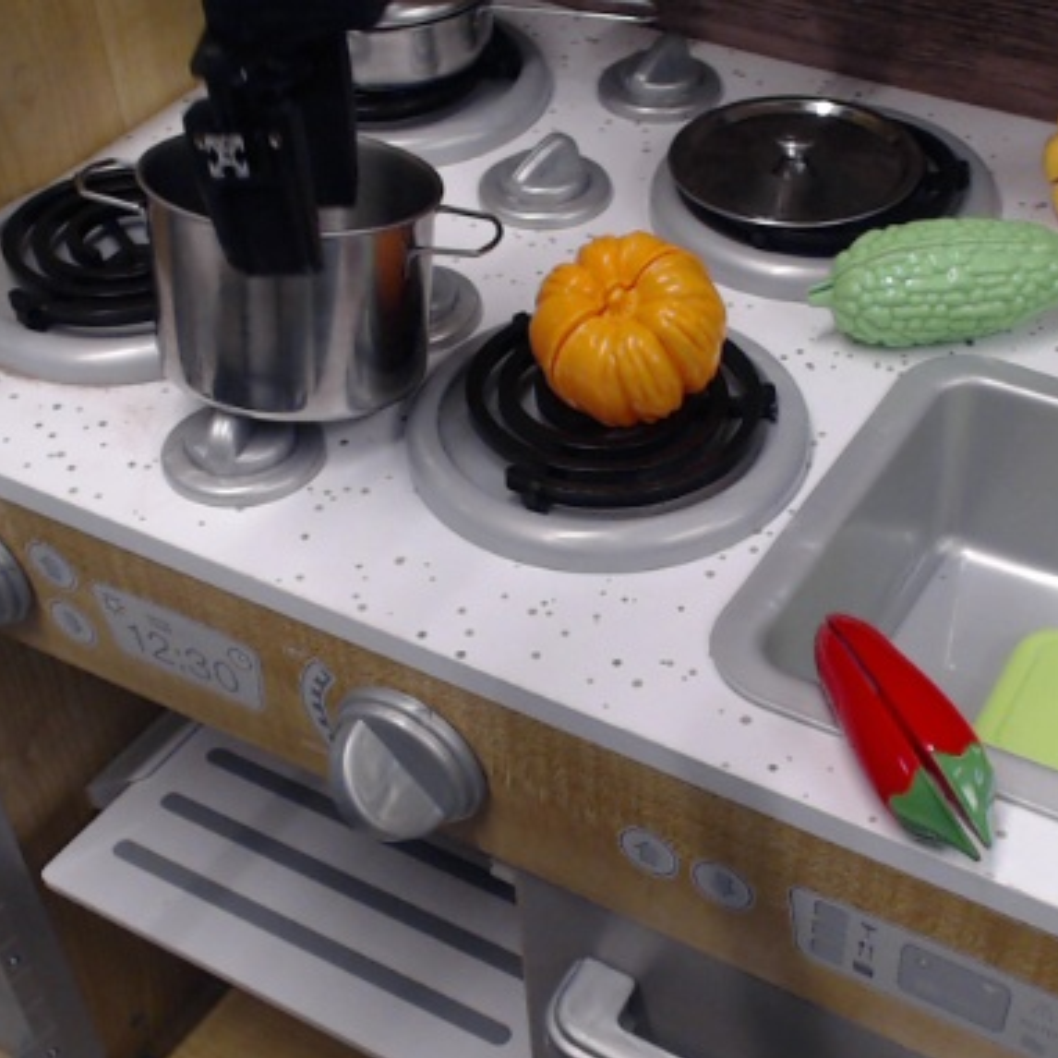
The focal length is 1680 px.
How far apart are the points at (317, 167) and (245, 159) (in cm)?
8.4
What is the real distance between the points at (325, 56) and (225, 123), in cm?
7.4
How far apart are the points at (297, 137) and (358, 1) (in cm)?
3.9
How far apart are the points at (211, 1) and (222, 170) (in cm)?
4.8
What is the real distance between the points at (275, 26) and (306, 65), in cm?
5.3
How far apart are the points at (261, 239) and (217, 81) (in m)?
0.05
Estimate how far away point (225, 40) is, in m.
0.44
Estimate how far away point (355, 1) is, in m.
0.45
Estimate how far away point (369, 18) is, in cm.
45.1
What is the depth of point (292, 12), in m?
0.45
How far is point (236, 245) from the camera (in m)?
0.47
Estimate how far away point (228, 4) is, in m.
0.45
